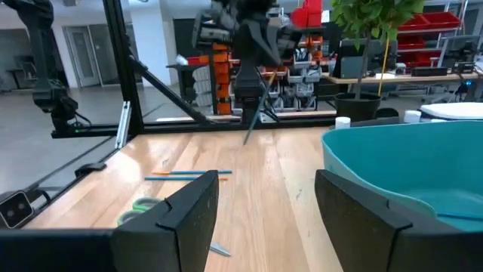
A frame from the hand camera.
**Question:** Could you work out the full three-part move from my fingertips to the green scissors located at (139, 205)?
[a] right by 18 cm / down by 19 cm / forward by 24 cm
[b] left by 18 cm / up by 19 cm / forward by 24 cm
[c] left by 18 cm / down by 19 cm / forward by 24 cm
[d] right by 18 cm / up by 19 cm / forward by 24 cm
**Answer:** [c] left by 18 cm / down by 19 cm / forward by 24 cm

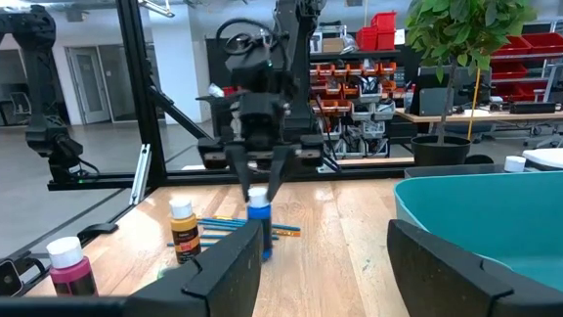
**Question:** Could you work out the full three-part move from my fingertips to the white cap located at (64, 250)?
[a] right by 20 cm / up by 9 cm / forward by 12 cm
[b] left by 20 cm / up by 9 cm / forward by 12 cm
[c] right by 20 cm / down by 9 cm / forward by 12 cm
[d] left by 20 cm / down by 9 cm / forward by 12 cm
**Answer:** [d] left by 20 cm / down by 9 cm / forward by 12 cm

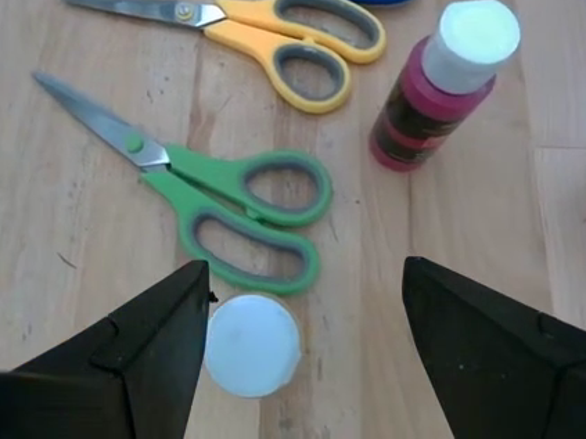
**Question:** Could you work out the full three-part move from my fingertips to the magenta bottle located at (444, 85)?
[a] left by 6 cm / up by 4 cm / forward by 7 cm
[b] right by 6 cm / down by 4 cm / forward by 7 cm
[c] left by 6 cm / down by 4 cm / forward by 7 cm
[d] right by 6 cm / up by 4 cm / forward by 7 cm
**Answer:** [d] right by 6 cm / up by 4 cm / forward by 7 cm

